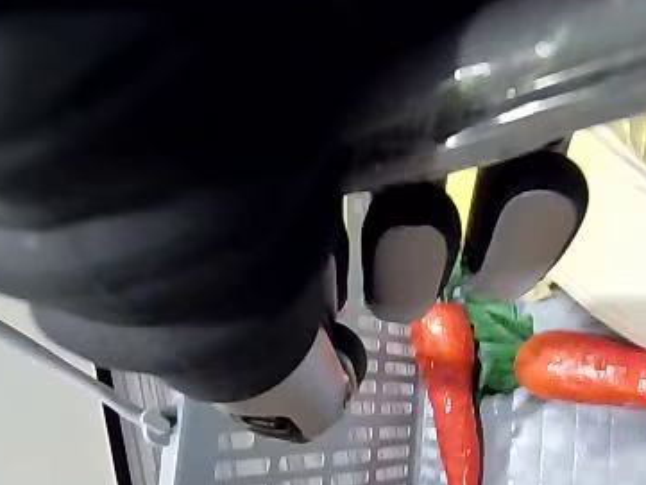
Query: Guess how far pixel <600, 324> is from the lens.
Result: 270 mm
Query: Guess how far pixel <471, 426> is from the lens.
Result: 304 mm
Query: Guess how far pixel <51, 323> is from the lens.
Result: 70 mm
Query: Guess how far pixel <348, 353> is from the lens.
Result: 111 mm
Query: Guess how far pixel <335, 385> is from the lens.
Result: 97 mm
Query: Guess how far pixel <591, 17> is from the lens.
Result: 55 mm
